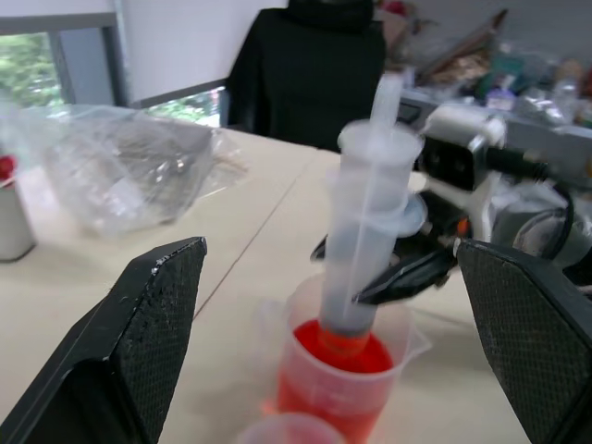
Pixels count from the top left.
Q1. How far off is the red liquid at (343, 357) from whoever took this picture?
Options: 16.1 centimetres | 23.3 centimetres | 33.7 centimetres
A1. 23.3 centimetres

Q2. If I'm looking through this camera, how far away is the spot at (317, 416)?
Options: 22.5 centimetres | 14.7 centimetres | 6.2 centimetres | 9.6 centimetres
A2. 22.5 centimetres

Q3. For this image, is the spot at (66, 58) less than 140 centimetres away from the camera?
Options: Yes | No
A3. Yes

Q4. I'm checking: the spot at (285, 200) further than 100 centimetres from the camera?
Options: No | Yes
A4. No

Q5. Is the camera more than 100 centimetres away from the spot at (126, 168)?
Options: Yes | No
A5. No

